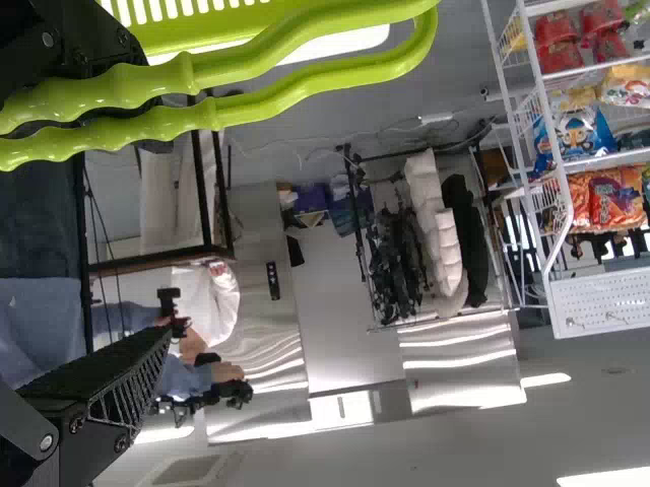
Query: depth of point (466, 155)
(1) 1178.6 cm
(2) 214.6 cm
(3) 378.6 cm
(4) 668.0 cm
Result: 3
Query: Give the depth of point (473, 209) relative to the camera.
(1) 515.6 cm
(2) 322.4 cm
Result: 2
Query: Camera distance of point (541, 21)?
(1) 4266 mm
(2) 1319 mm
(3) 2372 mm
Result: 2
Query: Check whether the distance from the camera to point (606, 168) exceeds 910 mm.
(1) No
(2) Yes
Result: 2
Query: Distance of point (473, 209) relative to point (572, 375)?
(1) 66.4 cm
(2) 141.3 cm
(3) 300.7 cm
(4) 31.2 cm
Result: 3
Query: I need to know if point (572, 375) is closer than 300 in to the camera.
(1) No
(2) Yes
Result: 2
